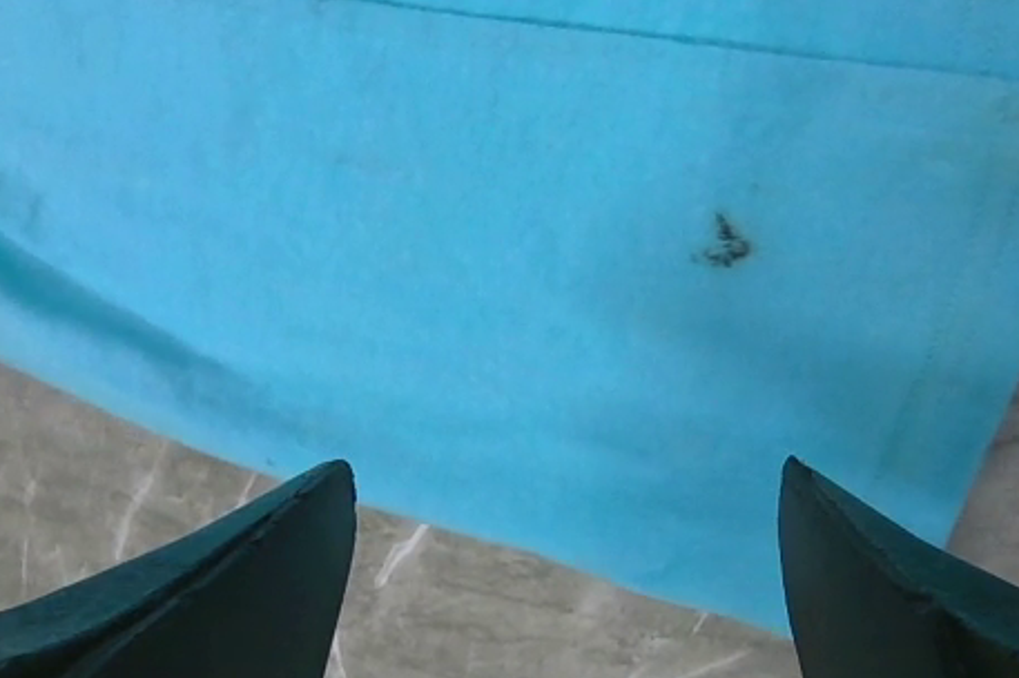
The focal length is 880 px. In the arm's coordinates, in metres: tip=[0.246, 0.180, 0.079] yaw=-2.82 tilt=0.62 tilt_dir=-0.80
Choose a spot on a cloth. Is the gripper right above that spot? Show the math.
Cloth: at (558, 279)
Where the gripper would land: (658, 365)
Gap right in the picture ≈ -0.025 m
Gap up in the picture ≈ 0.020 m
Picture right, in the arm's axes = (cos(yaw), sin(yaw)) = (cos(-2.82), sin(-2.82)) = (-0.949, -0.316)
Picture up, in the arm's axes = (-sin(yaw), cos(yaw)) = (0.316, -0.949)
Move = gap right × picture right + gap up × picture up = -0.025 × (-0.949, -0.316) + 0.020 × (0.316, -0.949) = (0.030, -0.011) m
Goal = tip + move = (0.246, 0.180) + (0.030, -0.011) = (0.276, 0.169) m
Distance to move = √(0.030² + (-0.011)²) = 0.032 m
Lined up (within 0.02 m)? 0.032 ≥ 0.02, so no
